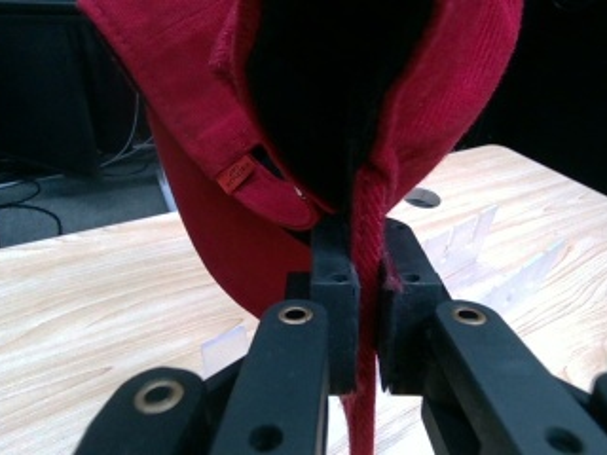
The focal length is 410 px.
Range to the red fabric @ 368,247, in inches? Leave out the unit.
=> 3.4
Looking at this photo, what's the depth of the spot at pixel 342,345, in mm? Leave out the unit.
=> 81
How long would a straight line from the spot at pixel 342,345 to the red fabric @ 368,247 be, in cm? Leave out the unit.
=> 2.1
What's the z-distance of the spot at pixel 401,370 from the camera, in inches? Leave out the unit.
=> 3.3
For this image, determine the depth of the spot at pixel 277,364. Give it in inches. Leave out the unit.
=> 2.4
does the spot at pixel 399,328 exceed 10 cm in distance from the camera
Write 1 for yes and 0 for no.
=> 0
